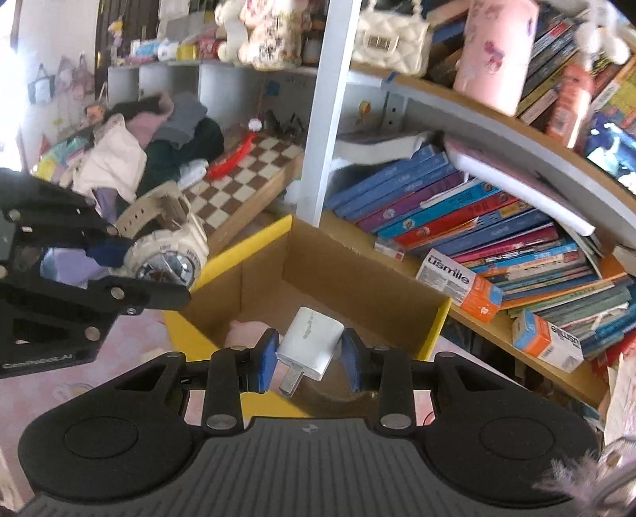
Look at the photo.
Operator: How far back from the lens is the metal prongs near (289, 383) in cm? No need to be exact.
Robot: 14
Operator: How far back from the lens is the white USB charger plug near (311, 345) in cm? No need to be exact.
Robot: 13
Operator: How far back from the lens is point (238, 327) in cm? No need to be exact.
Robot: 32
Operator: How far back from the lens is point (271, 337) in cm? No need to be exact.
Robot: 13
